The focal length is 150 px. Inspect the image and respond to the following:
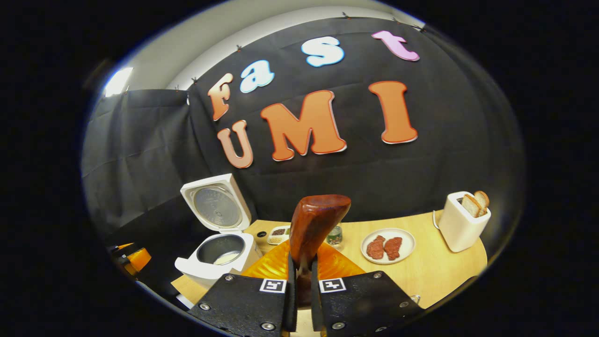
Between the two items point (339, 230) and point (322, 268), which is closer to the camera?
point (322, 268)

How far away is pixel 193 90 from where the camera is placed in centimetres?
75.6

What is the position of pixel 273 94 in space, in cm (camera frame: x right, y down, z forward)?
(-12.8, -41.7, 61.6)

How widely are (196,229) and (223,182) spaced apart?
85.5 centimetres

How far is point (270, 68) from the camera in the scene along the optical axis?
0.569 meters

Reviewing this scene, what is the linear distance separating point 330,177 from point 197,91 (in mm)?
1191

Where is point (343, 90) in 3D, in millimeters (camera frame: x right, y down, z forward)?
(172, -369, 498)

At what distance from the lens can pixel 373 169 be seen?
0.562 m

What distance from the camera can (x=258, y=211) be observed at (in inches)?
36.58

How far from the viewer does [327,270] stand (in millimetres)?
84

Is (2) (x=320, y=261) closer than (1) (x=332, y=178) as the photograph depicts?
Yes

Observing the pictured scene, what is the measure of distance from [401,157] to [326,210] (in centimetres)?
57.9

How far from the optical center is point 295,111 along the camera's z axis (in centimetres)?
60.7

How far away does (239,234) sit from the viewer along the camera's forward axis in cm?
46.9

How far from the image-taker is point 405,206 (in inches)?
21.20

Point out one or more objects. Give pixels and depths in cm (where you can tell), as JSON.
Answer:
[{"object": "wooden spoon", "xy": [316, 227], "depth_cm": 7.8}, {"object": "round wooden table", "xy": [435, 271]}]

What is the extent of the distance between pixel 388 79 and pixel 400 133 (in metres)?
0.257
